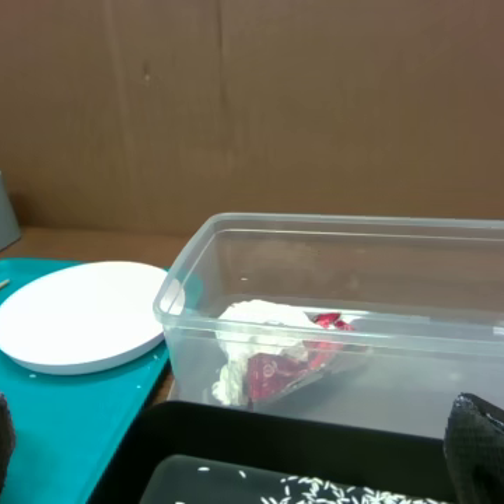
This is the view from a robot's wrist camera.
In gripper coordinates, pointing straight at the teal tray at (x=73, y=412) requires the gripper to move down.
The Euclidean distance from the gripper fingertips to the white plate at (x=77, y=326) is 0.384 meters.
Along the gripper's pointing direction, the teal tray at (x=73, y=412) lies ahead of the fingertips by 0.195 meters.
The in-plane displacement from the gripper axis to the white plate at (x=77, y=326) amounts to 0.149 meters to the left and 0.184 meters down.
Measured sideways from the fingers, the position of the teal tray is 0.121 meters to the left.
